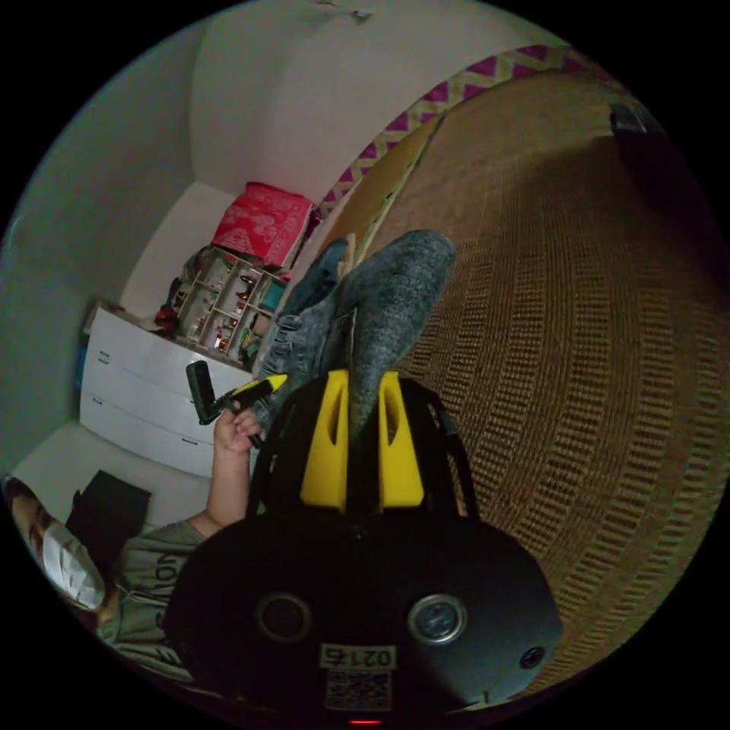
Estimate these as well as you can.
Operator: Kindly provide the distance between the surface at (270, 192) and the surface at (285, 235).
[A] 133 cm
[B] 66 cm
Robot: [B]
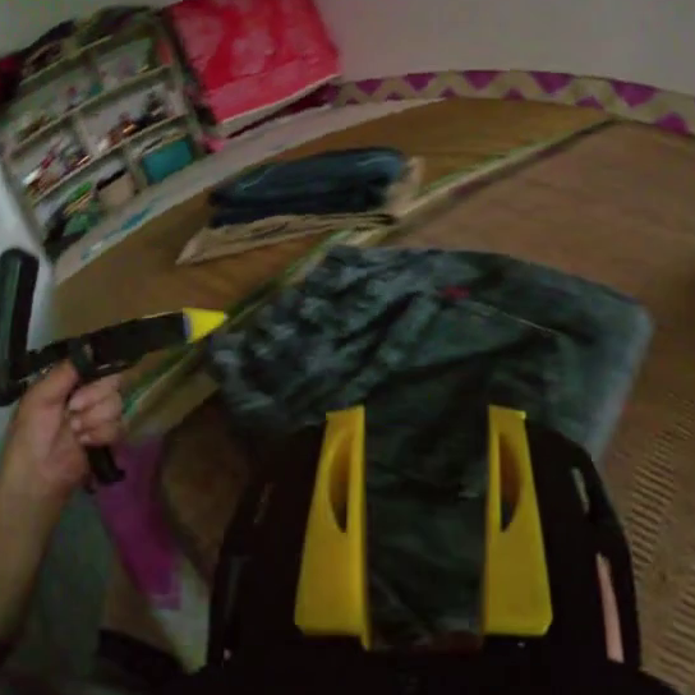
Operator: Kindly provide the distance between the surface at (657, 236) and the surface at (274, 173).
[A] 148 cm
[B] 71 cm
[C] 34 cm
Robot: [B]
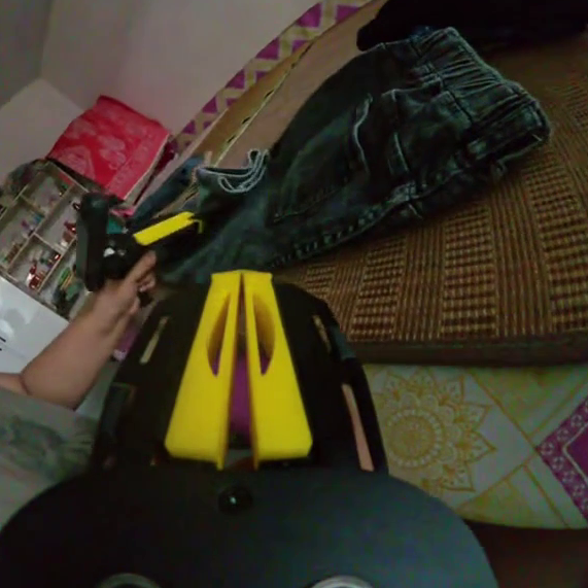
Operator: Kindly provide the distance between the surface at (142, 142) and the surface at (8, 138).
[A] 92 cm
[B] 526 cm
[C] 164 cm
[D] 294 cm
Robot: [C]
